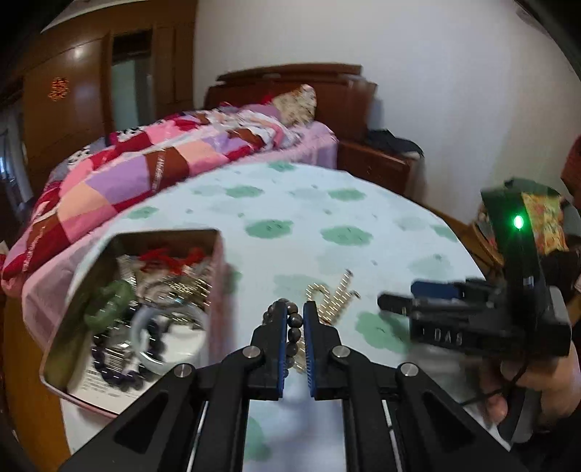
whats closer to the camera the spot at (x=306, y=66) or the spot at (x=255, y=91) spot at (x=306, y=66)
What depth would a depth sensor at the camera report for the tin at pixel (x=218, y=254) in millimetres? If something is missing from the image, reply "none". 199
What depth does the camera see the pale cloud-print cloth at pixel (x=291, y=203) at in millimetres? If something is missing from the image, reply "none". 358
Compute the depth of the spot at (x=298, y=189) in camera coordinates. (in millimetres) 396
